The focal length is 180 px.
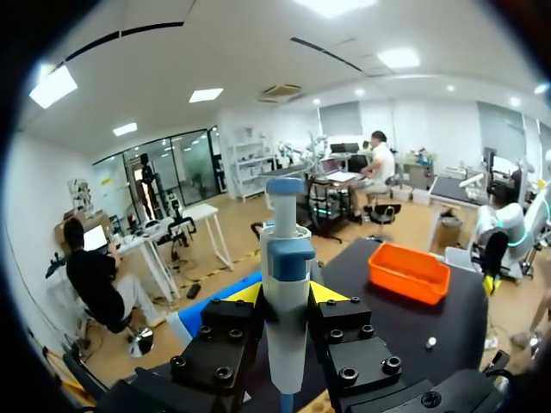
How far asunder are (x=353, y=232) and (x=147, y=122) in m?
4.87

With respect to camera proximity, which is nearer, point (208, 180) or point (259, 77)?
point (259, 77)

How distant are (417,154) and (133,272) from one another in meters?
5.67

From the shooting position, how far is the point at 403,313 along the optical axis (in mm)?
404

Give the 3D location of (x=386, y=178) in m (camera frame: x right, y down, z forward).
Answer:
(1.363, -0.494, 2.140)

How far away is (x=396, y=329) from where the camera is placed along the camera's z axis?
1.197ft

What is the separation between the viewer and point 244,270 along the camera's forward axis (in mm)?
1966

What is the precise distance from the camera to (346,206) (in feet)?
9.16

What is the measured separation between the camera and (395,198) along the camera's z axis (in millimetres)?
3222

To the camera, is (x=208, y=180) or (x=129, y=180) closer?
(x=129, y=180)

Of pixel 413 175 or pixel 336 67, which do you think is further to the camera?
pixel 413 175

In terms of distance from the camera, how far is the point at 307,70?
2483 millimetres

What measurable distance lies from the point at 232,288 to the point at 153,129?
5.45 meters

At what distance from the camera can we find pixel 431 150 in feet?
10.99

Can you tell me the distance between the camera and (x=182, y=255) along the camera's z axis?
240.8cm

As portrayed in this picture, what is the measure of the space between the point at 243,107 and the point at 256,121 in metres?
0.59

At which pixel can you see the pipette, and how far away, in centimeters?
(284,259), 8.8 centimeters

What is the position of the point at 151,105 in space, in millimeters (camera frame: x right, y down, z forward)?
(-2469, -2050, 2252)
